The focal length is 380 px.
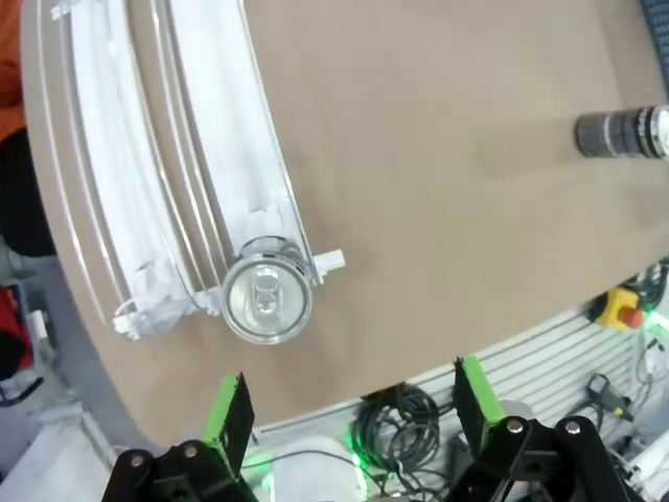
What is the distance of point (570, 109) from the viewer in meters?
0.374

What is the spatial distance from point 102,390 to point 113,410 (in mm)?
97

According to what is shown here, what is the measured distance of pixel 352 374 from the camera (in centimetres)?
40.3

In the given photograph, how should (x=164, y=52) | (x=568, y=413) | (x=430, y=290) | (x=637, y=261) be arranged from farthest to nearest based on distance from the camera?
(x=568, y=413), (x=637, y=261), (x=430, y=290), (x=164, y=52)

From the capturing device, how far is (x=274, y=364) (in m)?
0.386

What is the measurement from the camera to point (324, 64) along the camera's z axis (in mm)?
326

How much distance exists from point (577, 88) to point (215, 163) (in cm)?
43.3

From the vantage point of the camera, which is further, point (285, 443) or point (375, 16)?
point (285, 443)

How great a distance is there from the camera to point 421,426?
1.836 feet

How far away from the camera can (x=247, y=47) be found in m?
0.308

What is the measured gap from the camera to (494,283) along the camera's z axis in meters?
0.407

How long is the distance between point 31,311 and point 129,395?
1154mm

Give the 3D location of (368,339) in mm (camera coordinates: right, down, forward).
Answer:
(28, 73, 396)

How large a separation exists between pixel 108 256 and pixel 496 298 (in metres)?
0.424

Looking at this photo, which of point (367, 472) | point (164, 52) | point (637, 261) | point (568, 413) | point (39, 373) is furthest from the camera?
point (39, 373)

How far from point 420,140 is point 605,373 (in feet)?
2.215

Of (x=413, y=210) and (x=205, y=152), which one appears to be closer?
(x=205, y=152)

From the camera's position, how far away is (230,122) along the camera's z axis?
321 mm

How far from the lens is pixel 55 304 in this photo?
3.838 ft

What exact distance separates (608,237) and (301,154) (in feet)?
1.357

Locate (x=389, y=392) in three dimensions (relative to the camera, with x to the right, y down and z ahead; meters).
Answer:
(0.072, 0.183, 0.546)

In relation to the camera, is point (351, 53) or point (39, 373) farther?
point (39, 373)

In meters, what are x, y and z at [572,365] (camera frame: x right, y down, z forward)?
(0.452, 0.185, 0.631)
